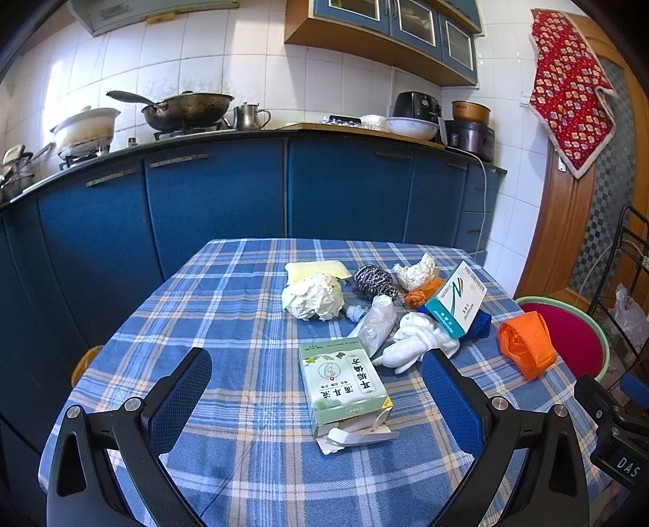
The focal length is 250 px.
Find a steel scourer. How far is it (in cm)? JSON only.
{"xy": [373, 282], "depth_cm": 30.7}
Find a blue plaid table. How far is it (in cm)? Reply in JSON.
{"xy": [227, 308], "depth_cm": 30.4}
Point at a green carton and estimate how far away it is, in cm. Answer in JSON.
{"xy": [343, 385], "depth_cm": 17.6}
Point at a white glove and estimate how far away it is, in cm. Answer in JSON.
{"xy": [418, 345], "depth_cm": 20.7}
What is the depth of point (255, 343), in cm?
25.2
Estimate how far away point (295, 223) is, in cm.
71.8
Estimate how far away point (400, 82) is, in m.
1.091
